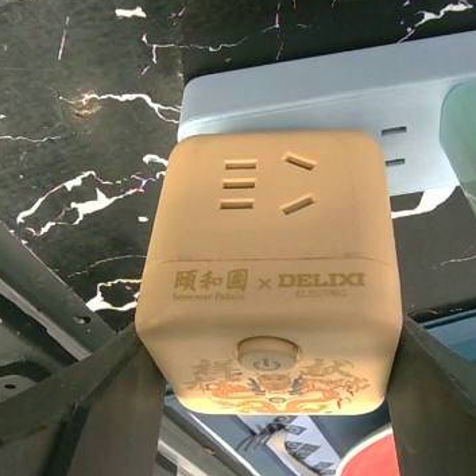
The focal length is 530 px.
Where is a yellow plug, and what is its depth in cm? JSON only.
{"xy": [269, 314], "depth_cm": 10.9}
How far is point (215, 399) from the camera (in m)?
0.134
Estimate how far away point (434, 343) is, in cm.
10.5
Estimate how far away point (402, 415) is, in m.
0.118
